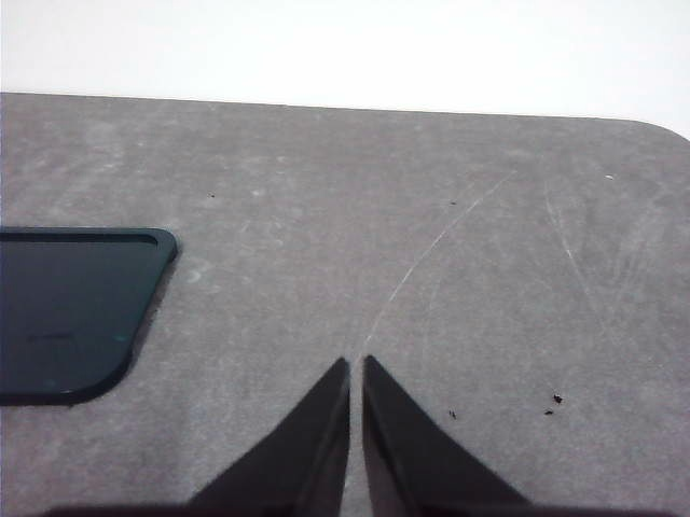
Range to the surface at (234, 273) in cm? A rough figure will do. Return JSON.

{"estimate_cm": 35}

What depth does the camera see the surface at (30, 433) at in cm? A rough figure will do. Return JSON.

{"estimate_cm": 23}

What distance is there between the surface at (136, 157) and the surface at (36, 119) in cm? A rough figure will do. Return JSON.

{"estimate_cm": 18}

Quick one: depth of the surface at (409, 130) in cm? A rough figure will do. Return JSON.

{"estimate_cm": 63}

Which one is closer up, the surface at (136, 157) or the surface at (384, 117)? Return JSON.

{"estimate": "surface at (136, 157)"}

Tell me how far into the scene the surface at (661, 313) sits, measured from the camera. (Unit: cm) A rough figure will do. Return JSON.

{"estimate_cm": 34}

